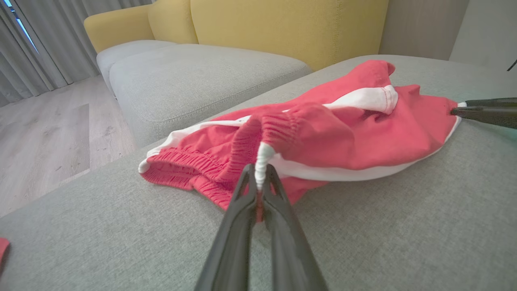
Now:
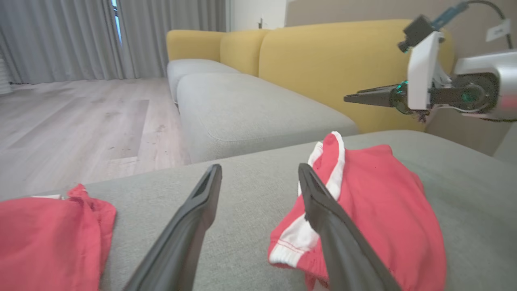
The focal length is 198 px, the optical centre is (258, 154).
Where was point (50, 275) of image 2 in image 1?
out of view
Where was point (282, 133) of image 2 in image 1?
[228, 94]
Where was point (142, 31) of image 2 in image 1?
[55, 28]
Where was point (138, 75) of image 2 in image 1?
[70, 80]
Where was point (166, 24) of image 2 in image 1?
[81, 14]
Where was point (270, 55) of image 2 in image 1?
[203, 14]
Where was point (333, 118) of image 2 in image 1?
[282, 64]
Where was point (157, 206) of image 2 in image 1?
[61, 224]
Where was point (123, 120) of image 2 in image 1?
[65, 134]
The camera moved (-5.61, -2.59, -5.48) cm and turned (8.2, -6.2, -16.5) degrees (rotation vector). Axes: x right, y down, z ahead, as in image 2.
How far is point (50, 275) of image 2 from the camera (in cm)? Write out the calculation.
Match in image 1: out of view, so can't triangulate
Depth ≈ 13.0 cm
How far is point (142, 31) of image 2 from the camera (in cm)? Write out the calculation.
Match in image 1: (55, 28)
Lens distortion: too large to triangulate
Depth ≈ 269.5 cm
